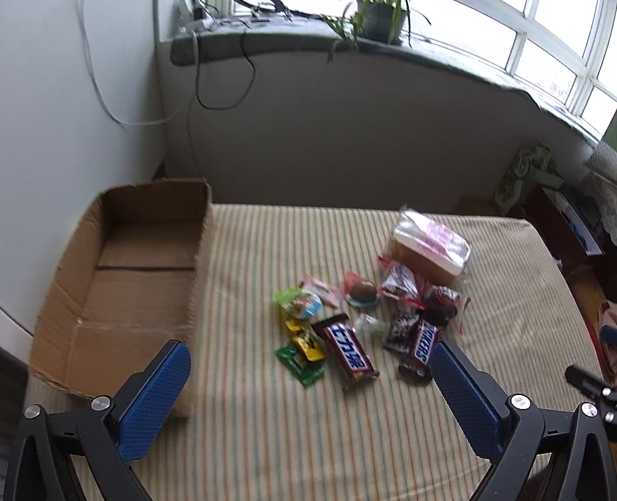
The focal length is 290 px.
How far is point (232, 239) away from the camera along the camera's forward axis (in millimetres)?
342

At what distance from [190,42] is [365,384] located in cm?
71.2

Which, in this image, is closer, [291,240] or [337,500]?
[337,500]

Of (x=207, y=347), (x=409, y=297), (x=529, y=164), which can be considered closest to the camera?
(x=207, y=347)

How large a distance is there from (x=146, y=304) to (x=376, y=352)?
0.811 ft

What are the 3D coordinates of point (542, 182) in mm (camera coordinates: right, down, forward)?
(791, -237, 706)

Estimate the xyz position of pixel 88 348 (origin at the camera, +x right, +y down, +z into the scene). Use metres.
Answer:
(-0.231, 0.100, 0.221)

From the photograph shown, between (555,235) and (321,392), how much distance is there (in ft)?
2.957

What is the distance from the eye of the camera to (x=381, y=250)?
0.357 meters

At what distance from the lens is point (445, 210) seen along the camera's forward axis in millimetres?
934

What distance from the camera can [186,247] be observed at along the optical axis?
1.054 feet

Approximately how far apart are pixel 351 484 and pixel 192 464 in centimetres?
13.7

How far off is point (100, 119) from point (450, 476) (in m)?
0.671

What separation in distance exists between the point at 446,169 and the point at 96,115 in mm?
901

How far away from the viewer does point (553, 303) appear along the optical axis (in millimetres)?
327

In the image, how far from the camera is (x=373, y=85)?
1.951 feet

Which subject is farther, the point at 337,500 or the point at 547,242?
the point at 547,242

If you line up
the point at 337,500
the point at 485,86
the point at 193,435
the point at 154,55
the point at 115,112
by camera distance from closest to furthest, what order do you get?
the point at 337,500
the point at 193,435
the point at 115,112
the point at 154,55
the point at 485,86

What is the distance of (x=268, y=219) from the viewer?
36.9 cm

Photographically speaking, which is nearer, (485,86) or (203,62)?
(203,62)

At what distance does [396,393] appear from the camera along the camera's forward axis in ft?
0.787

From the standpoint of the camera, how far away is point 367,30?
0.517m

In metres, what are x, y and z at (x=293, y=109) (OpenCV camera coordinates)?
(-0.038, -0.343, 0.636)
